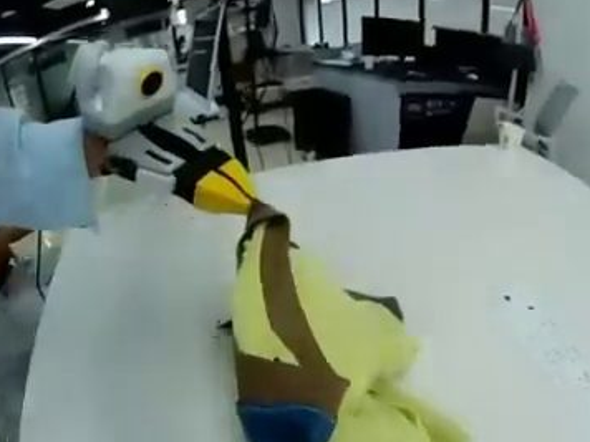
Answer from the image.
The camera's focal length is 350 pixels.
Estimate, in the real 3D scene, the distance from the table at pixel <572, 250> to the garment at pixel <365, 374>.
A. 1.5 ft
B. 0.9 ft
A.
Need depth of the table at pixel <572, 250> from the camera.
A. 1.5 ft
B. 1.0 ft
A.
Tell me how far into the scene pixel <145, 212> sits, measured from the camera.
A. 2.0 ft
B. 3.6 ft
A.
Which is farther out, the garment at pixel <365, 374> or pixel <315, 55>?
A. pixel <315, 55>
B. the garment at pixel <365, 374>
A.
How far back from the lens is pixel <406, 67>?
A. 11.6 ft
B. 8.0 ft
B.
